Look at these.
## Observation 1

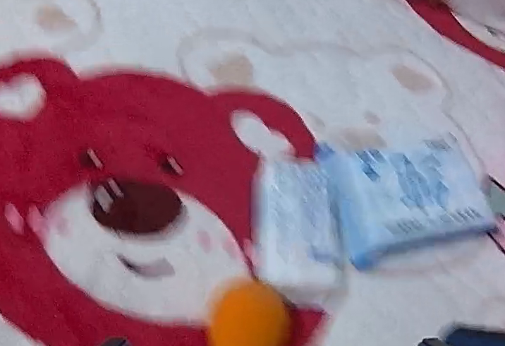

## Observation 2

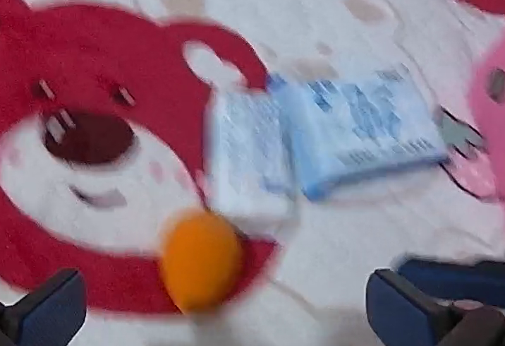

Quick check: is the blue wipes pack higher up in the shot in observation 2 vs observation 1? yes
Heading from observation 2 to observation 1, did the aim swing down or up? up
